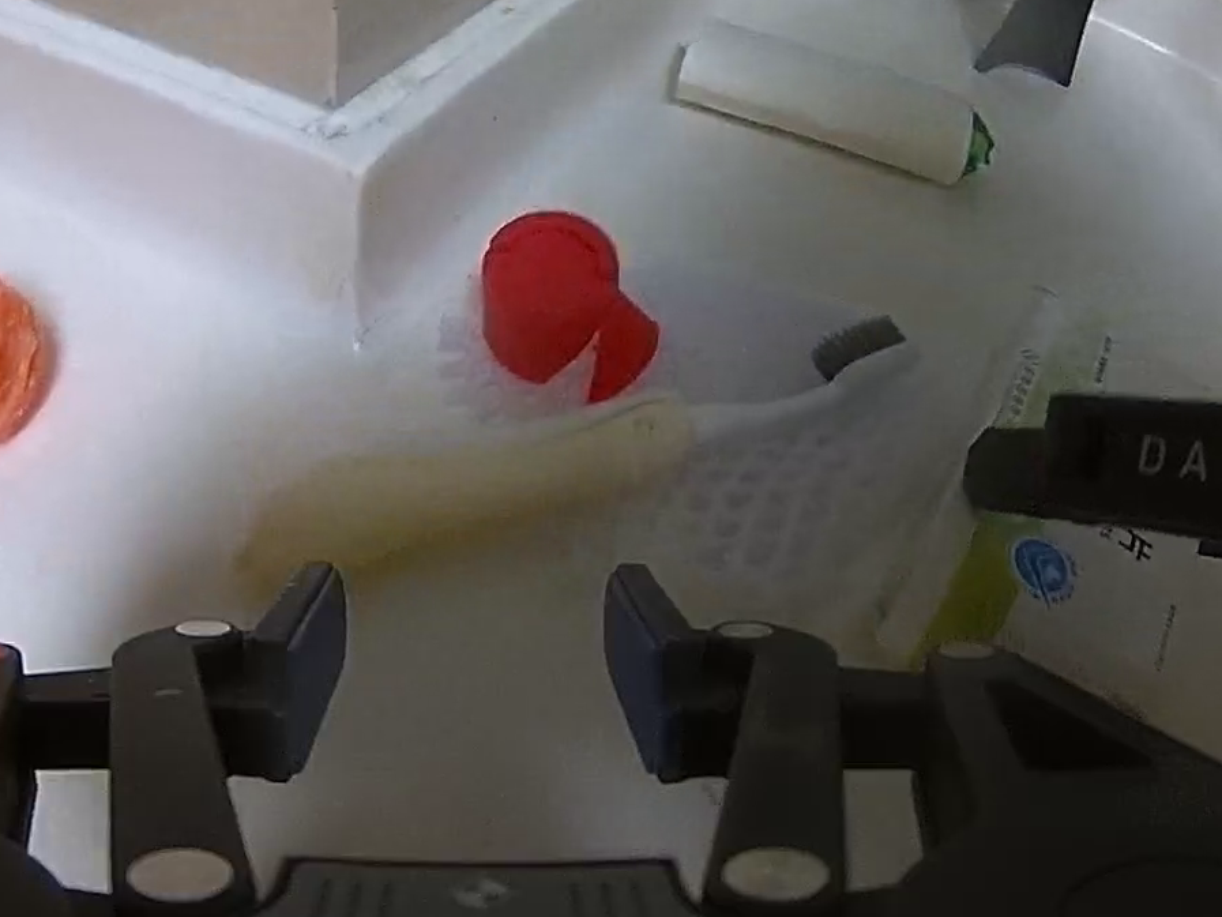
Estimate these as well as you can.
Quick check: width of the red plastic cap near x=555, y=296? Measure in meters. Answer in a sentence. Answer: The breadth of the red plastic cap near x=555, y=296 is about 0.035 m.
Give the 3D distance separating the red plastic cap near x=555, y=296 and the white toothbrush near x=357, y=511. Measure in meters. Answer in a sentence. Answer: The white toothbrush near x=357, y=511 lies at a distance from the red plastic cap near x=555, y=296 of about 0.066 m.
